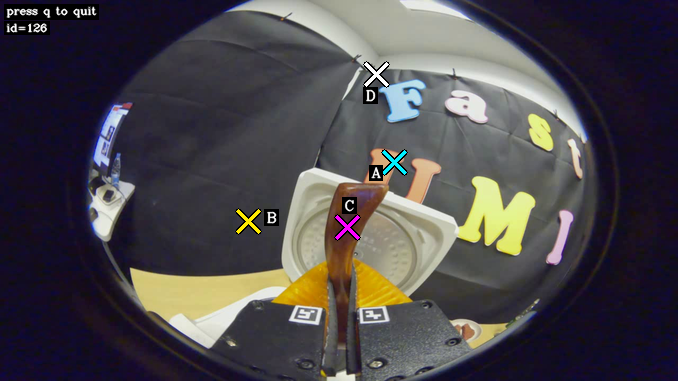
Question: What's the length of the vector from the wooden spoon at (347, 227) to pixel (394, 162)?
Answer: 66 cm

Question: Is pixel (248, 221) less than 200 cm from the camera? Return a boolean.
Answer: true

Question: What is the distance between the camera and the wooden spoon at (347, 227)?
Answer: 9 cm

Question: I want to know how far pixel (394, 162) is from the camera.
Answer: 69 cm

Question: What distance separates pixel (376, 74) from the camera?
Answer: 78 cm

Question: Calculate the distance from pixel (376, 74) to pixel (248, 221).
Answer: 122 cm

